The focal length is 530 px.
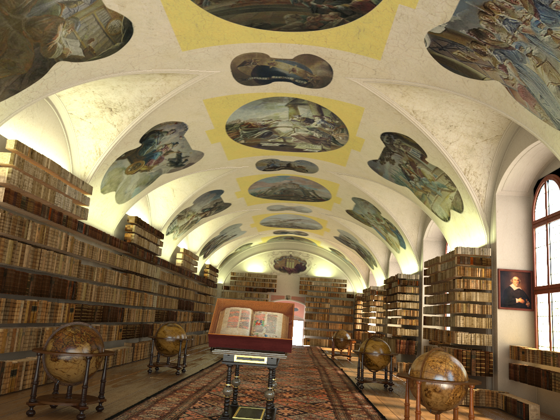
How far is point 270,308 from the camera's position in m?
8.30

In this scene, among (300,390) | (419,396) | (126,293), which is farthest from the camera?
(126,293)

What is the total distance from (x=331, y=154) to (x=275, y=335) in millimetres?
11102

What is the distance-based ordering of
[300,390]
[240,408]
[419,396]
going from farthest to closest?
[300,390] → [240,408] → [419,396]

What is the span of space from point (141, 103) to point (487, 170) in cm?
898

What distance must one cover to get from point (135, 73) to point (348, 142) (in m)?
7.23

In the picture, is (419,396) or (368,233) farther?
(368,233)

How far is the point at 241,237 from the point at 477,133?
23.0 meters

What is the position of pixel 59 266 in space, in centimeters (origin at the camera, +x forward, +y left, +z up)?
(1234, 520, -133)

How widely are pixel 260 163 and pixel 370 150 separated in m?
5.01

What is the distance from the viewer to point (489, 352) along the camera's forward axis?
12.8 m

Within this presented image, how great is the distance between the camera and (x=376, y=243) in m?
28.8

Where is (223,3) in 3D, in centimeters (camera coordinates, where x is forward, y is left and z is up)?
(988, 106, 387)

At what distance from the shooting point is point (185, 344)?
15091 mm

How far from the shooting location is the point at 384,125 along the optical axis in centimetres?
1413

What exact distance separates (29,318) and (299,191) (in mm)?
14727

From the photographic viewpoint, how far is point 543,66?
335 inches

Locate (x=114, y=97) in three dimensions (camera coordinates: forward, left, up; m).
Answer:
(12.95, 4.08, 2.78)

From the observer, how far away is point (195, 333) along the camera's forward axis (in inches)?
1312

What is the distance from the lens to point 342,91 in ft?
43.0

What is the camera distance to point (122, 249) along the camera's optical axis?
1664 centimetres

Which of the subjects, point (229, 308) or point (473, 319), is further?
point (473, 319)

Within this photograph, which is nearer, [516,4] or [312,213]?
[516,4]
